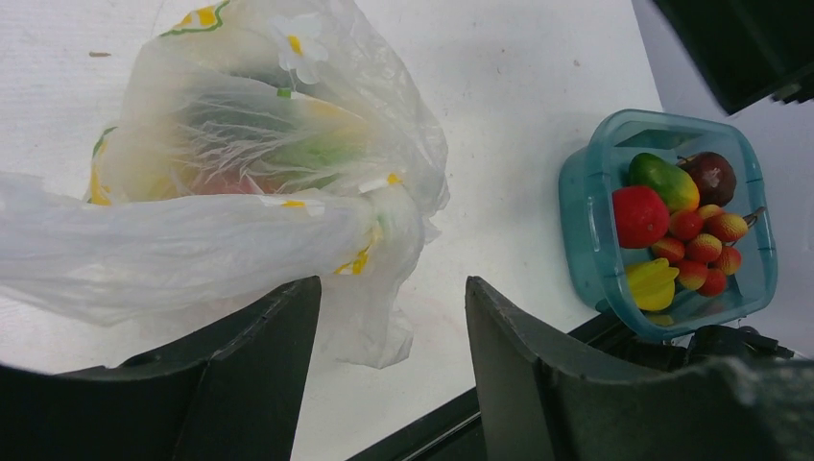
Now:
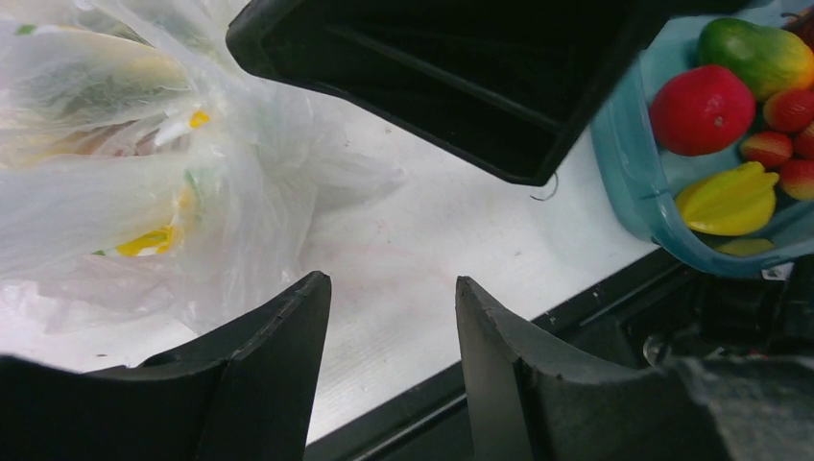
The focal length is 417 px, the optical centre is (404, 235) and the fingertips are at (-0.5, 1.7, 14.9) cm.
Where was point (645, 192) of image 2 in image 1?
[607, 272]
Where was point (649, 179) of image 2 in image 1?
[611, 262]
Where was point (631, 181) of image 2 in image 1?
[598, 263]
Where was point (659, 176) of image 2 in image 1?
[619, 260]
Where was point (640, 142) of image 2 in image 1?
[607, 232]
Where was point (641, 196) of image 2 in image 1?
[604, 275]
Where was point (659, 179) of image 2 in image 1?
[619, 263]
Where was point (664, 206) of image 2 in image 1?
[620, 282]
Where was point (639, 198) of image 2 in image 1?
[603, 276]
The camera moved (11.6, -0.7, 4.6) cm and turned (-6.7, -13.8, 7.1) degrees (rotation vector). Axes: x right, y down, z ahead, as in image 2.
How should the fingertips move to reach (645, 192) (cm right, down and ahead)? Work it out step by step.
In image 1: (607, 272)
Lens distortion: small
Corrected for the turn = (607, 272) rotated by (6.7, 13.8, -7.1) degrees = (751, 188)
Disparity in x = 751 - 645 = 106 px
Pixels from centre = 751 - 404 = 347 px
Depth = (focal length * move right - pixels from centre * move ahead) / disparity = (417 * 11.6 - 347 * 4.6) / 106 = (4837.2 - 1596.2) / 106 = 3241 / 106 = 30.6 cm
Right of the camera ≈ 17.9 cm
Down from the camera ≈ -3.2 cm
From the fingertips = (right, down, depth) - fingertips = (17.9, -3.2, 30.6) - (-0.5, 1.7, 14.9) = (18.4, -4.9, 15.7) cm
Is that point where the fingertips would close? no
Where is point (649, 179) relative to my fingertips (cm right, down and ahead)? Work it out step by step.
In image 1: (611, 262)
Lens distortion: small
Corrected for the turn = (611, 262) rotated by (6.7, 13.8, -7.1) degrees = (756, 176)
Disparity in x = 756 - 649 = 107 px
Pixels from centre = 756 - 404 = 352 px
Depth = (focal length * move right - pixels from centre * move ahead) / disparity = (417 * 11.6 - 352 * 4.6) / 107 = (4837.2 - 1619.2) / 107 = 3218 / 107 = 30.1 cm
Right of the camera ≈ 17.9 cm
Down from the camera ≈ -4.1 cm
From the fingertips = (right, down, depth) - fingertips = (17.9, -4.1, 30.1) - (-0.5, 1.7, 14.9) = (18.4, -5.8, 15.2) cm
Is that point where the fingertips would close? no
